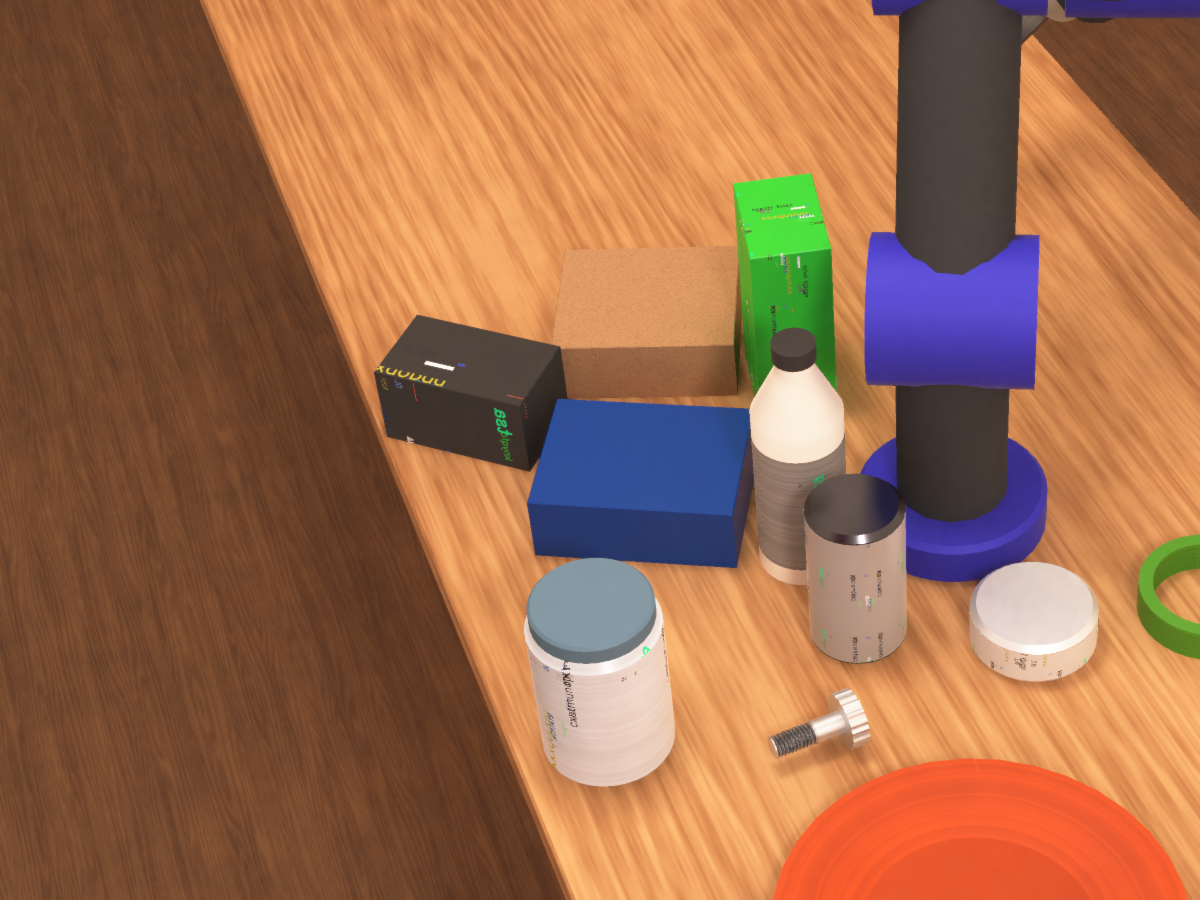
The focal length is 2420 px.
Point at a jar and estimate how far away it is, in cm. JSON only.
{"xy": [600, 671], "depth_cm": 150.2}
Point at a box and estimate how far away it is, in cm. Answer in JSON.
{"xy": [470, 391], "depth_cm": 178.1}
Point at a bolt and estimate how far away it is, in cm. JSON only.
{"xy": [826, 727], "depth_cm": 156.8}
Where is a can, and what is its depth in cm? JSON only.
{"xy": [1033, 621], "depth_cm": 160.6}
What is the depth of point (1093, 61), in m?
3.258
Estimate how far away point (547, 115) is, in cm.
215.0
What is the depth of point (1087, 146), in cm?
204.2
